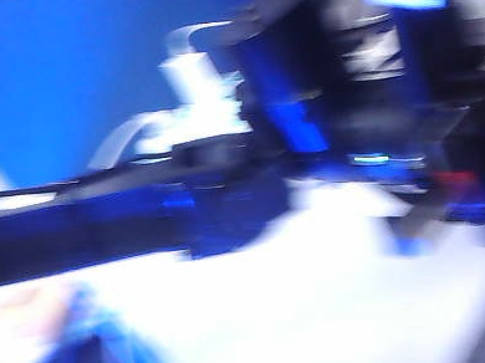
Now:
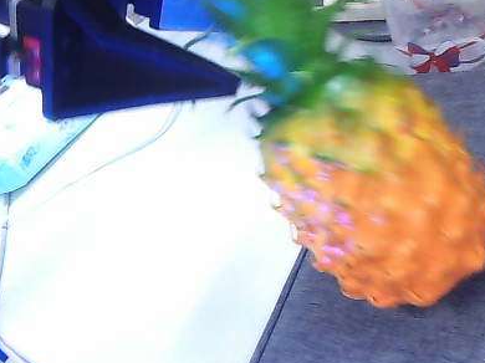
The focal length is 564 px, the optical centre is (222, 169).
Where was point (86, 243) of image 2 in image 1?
[253, 277]
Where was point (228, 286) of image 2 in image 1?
[400, 342]
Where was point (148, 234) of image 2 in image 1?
[315, 276]
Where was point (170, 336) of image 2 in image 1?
out of view
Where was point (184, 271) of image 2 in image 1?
[352, 319]
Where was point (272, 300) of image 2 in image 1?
out of view
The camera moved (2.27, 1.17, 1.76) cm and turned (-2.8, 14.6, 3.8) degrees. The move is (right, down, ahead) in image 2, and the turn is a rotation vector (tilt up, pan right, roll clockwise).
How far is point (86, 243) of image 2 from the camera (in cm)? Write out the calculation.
In image 1: (253, 277)
Lens distortion: small
Corrected for the turn = (253, 277) rotated by (2.8, -14.6, -3.8) degrees = (114, 253)
Disparity in x = 114 - 86 = 28 px
Pixels from centre = 114 - 222 = -108 px
Depth = (focal length · move right - pixels from centre · move ahead) / disparity = (564 · 2.27 - (-108) · 1.76) / 28 = (1280.28 - (-190.08)) / 28 = 1470.36 / 28 = 52.5 cm
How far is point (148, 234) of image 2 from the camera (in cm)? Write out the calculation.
In image 1: (315, 276)
Lens distortion: small
Corrected for the turn = (315, 276) rotated by (2.8, -14.6, -3.8) degrees = (176, 245)
Disparity in x = 176 - 148 = 28 px
Pixels from centre = 176 - 222 = -46 px
Depth = (focal length · move right - pixels from centre · move ahead) / disparity = (564 · 2.27 - (-46) · 1.76) / 28 = (1280.28 - (-80.96)) / 28 = 1361.24 / 28 = 48.6 cm
